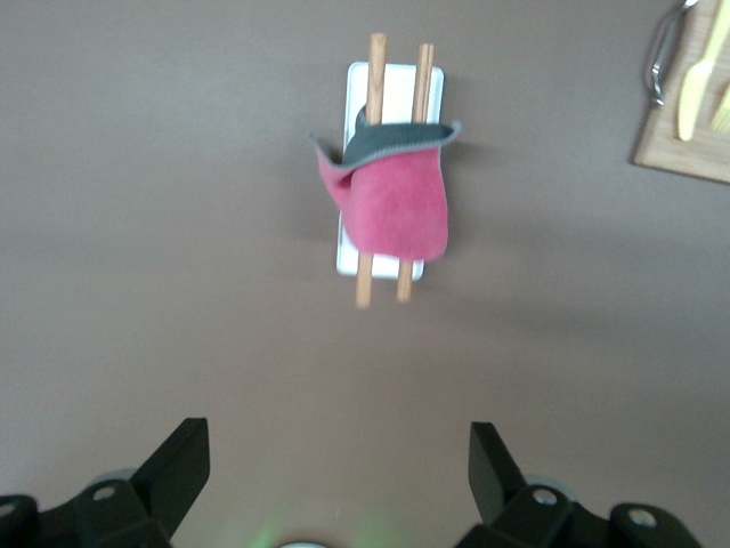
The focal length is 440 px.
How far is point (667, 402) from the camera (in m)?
0.577
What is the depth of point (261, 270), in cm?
55.5
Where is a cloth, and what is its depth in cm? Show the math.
Location: (386, 183)
Opposite edges: (372, 253), (387, 125)
Apparent span = sqrt((387 - 372)^2 + (253 - 125)^2) = 129 px
Actual span ≈ 11.4 cm
Depth = focal length * actual span / apparent span = 440 * 11.4 / 129 = 38.9 cm
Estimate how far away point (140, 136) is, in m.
0.518
